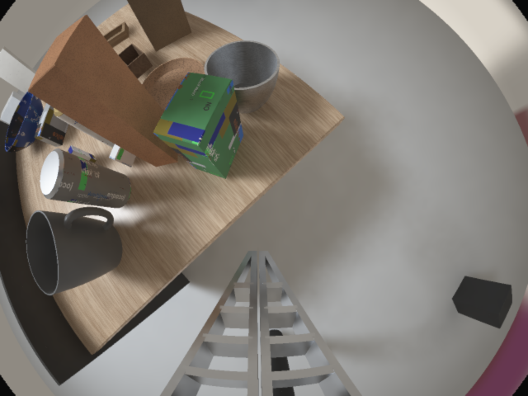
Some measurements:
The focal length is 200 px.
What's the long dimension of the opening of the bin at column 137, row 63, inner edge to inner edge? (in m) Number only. 0.064
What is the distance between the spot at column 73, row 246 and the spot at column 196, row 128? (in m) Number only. 0.184
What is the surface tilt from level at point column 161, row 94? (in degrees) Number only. 0
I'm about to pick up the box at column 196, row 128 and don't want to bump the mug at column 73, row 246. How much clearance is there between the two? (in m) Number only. 0.119
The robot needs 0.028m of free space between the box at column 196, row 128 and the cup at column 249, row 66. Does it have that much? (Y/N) N
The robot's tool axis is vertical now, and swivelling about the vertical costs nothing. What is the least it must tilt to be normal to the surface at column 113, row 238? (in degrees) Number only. 82
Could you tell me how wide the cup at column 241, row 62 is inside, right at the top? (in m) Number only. 0.083
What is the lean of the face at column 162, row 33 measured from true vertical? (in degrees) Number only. 0
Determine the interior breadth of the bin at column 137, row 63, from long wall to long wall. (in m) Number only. 0.035
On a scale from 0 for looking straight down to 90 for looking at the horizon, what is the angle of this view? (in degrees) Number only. 7
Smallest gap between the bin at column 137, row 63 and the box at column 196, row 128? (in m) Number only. 0.207
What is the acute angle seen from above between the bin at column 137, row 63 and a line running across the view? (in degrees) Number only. 45
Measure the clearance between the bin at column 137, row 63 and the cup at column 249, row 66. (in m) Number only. 0.167
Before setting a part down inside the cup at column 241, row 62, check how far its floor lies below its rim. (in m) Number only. 0.072
